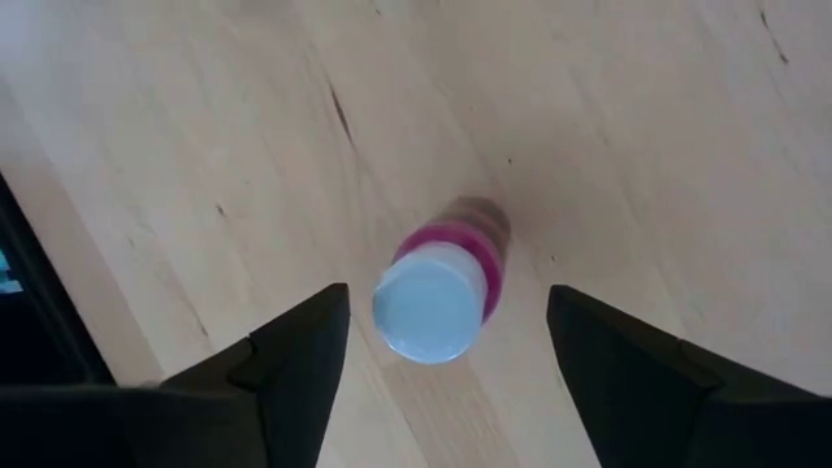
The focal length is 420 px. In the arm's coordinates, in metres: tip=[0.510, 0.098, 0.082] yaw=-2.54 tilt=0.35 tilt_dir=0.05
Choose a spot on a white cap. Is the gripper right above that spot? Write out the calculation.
White cap: at (427, 306)
Spot straight below the gripper: (454, 303)
Gap right in the image ~ -0.005 m
Gap up in the image ~ 0.002 m
Image right, in the arm's axes = (cos(yaw), sin(yaw)) = (cos(-2.54), sin(-2.54)) = (-0.824, -0.566)
Image up, in the arm's axes = (-sin(yaw), cos(yaw)) = (0.566, -0.824)
Move = gap right * image right + gap up * image up = -0.005 * (-0.824, -0.566) + 0.002 * (0.566, -0.824) = (0.005, 0.001) m
New position = tip + move = (0.510, 0.098) + (0.005, 0.001) = (0.515, 0.099) m
Distance to move = sqrt(0.005**2 + 0.001**2) = 0.005 m
Lined up (within 0.02 m)? 0.005 < 0.02, so yes
